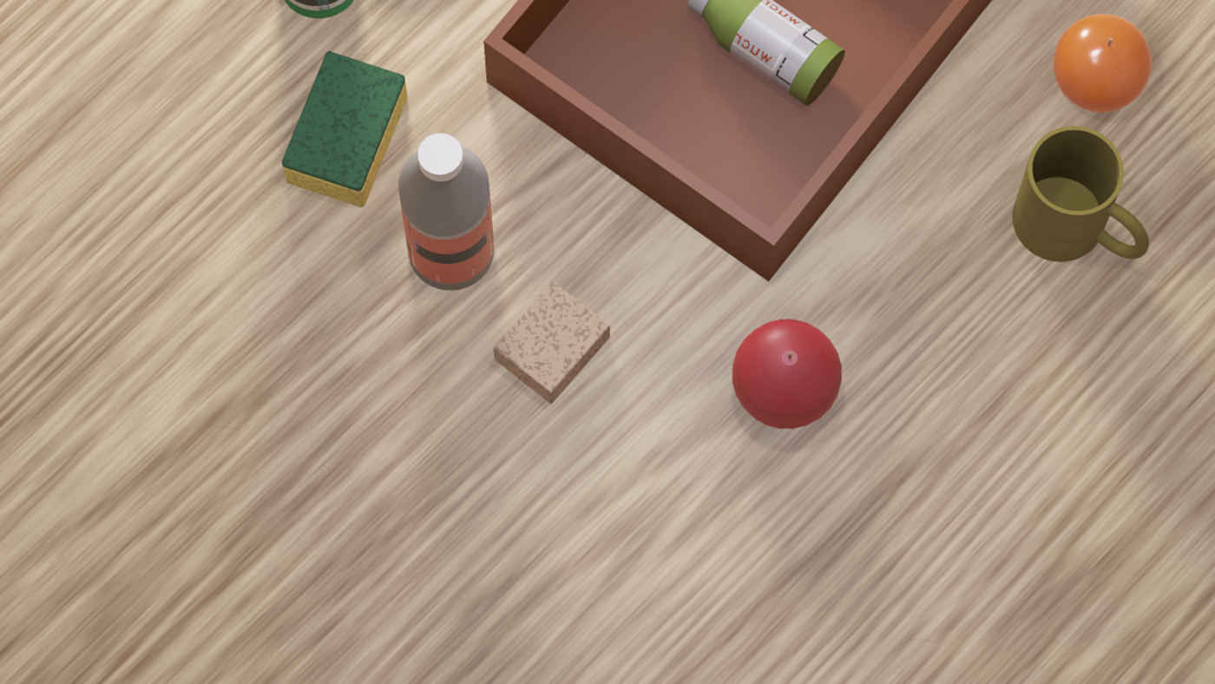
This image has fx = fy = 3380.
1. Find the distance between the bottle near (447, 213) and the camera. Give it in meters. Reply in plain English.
The range from the camera to the bottle near (447, 213) is 2.32 m.
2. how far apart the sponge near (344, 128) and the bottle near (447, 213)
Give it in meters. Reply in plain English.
The distance separating the sponge near (344, 128) and the bottle near (447, 213) is roughly 0.17 m.
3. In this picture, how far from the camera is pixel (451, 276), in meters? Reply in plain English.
The depth of pixel (451, 276) is 2.43 m.
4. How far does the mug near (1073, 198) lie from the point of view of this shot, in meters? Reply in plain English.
The distance between the camera and the mug near (1073, 198) comes out to 2.48 m.
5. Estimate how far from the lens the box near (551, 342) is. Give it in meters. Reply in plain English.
Measured from the camera, the box near (551, 342) is 2.41 m away.
